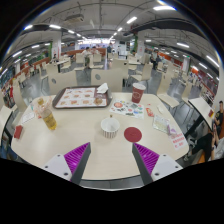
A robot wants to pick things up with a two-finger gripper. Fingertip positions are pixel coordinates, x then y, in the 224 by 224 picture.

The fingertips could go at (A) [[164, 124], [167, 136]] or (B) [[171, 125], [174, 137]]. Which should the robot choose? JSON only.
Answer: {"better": "B", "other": "misses"}

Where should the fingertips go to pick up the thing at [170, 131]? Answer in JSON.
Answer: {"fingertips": [[166, 133], [177, 136]]}

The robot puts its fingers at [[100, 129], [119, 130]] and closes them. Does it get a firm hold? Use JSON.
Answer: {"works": true}

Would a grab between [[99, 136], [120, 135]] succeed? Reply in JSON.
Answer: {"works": false, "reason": "slips"}

